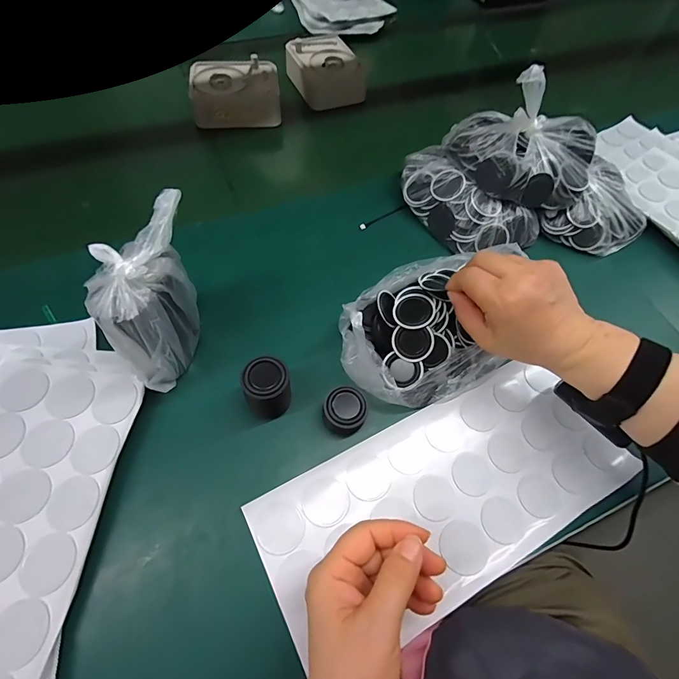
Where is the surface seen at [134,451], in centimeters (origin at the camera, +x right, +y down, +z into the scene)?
(-17.1, 9.4, 31.7)

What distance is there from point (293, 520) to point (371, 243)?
0.314 metres

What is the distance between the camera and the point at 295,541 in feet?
0.999

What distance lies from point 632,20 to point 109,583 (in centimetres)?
157.6

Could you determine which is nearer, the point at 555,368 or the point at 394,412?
the point at 555,368

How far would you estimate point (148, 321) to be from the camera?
279 mm

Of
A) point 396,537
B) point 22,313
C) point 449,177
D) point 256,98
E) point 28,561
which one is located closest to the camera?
point 396,537

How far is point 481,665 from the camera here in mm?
327

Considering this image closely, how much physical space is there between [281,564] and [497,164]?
1.433ft

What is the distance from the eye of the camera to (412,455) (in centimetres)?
34.1

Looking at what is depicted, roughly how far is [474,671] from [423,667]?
0.044 m

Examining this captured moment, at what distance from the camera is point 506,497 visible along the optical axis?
0.330 metres

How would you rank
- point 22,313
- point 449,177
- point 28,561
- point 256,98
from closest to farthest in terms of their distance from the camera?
point 28,561
point 22,313
point 449,177
point 256,98

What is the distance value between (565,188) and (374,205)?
0.713 feet

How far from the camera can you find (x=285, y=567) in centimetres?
29.5

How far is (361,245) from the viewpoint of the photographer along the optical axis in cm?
46.1

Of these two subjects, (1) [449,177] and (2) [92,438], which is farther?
(1) [449,177]

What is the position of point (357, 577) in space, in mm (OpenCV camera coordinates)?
(11, 148, 237)

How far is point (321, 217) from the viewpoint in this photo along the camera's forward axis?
474 mm

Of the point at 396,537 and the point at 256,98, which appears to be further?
the point at 256,98

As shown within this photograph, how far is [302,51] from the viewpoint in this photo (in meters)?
0.598

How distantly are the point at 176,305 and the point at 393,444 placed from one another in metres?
0.222

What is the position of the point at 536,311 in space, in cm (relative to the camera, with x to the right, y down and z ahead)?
(14.5, -2.1, 28.1)
